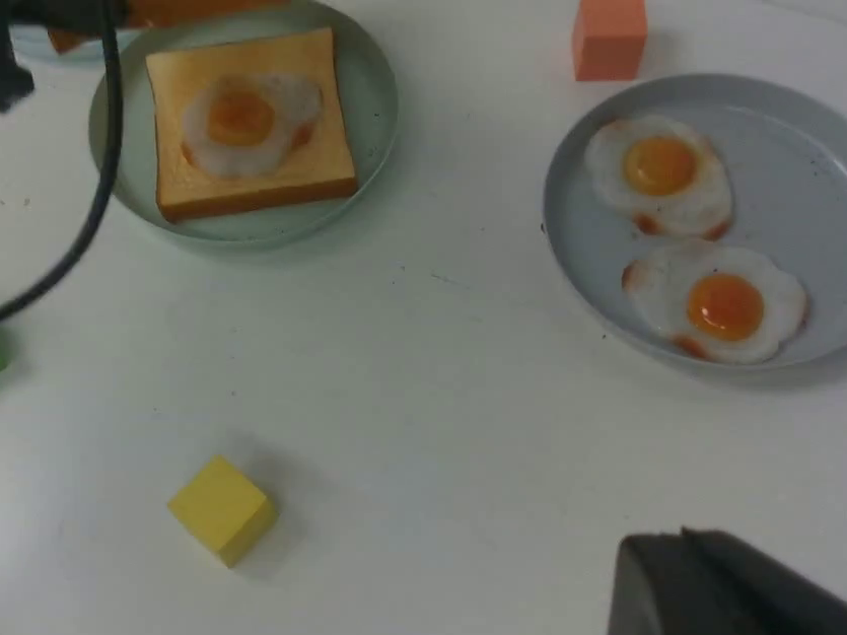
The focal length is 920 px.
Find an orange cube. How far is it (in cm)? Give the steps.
Pixel: (609, 37)
Edge pixels: (572, 40), (645, 40)
Apparent size = 645 - 572 = 73 px
Physical size: about 4.1 cm
Depth = focal length * physical size / apparent size = 920 * 4.1 / 73 = 51.7 cm
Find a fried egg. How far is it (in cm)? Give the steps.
Pixel: (653, 163)
Edge pixels: (588, 169), (727, 181)
Apparent size = sqrt((727 - 588)^2 + (181 - 169)^2) = 140 px
Physical size: about 7.5 cm
Depth = focal length * physical size / apparent size = 920 * 7.5 / 140 = 49.3 cm
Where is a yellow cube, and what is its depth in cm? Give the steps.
Pixel: (221, 505)
Edge pixels: (191, 480), (257, 541)
Apparent size = sqrt((257 - 191)^2 + (541 - 480)^2) = 90 px
Physical size: about 4.4 cm
Depth = focal length * physical size / apparent size = 920 * 4.4 / 90 = 45.0 cm
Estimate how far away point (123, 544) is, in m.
0.464
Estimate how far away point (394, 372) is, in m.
0.490
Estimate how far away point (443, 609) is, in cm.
43.8
